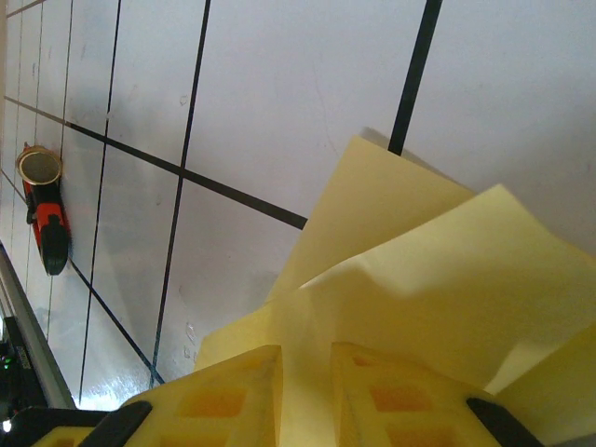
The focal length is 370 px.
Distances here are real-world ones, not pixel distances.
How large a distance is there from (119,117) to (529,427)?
227 mm

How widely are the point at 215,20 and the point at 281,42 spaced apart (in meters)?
0.043

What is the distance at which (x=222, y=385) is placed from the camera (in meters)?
0.071

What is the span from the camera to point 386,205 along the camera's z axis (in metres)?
0.090

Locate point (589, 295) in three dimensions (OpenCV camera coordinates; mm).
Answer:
(51, 12, 63)

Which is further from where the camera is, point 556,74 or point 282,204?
point 282,204

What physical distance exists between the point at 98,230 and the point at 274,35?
0.595 feet

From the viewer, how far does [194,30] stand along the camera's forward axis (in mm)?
153

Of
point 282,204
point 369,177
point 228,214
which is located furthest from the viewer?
point 228,214

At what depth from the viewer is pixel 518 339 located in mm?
70

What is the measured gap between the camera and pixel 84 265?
0.259m

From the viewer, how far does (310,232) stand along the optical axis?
10.7 cm

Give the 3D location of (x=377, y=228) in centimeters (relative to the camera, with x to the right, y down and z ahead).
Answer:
(2.0, 0.0, 9.3)

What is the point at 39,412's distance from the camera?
138 mm

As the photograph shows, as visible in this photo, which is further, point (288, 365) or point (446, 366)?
point (288, 365)

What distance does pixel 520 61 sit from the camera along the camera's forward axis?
70mm

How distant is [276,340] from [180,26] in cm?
14.0
